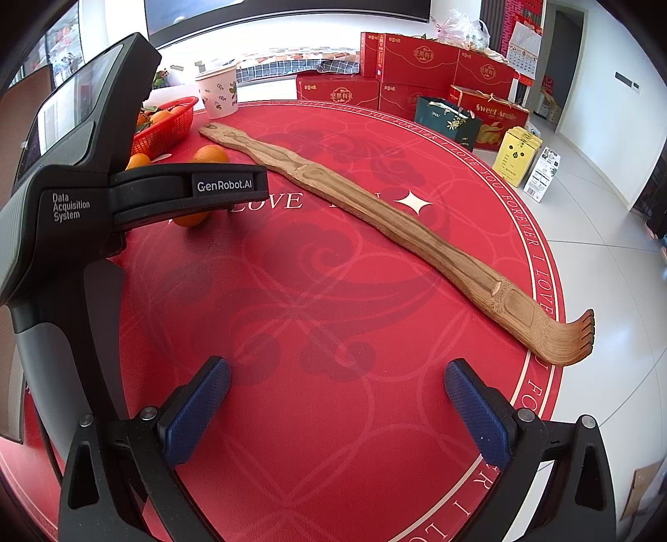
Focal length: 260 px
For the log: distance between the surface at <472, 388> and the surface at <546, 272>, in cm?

~13.1 centimetres

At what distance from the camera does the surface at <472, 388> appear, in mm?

~80 millimetres

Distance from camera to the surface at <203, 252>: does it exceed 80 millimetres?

yes

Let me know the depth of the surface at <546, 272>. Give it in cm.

~14.3 centimetres

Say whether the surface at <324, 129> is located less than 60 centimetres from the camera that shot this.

yes

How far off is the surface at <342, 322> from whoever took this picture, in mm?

~124 millimetres

